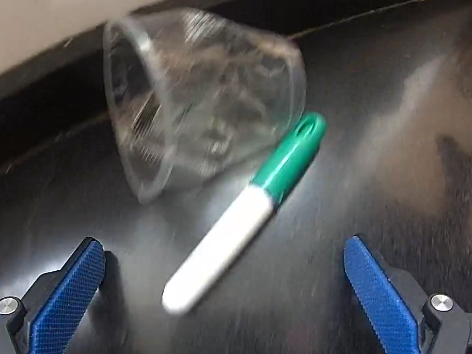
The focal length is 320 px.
The green cap width in mm? Answer: 15 mm
How far from the camera would you say the green cap is in mm? Answer: 124 mm
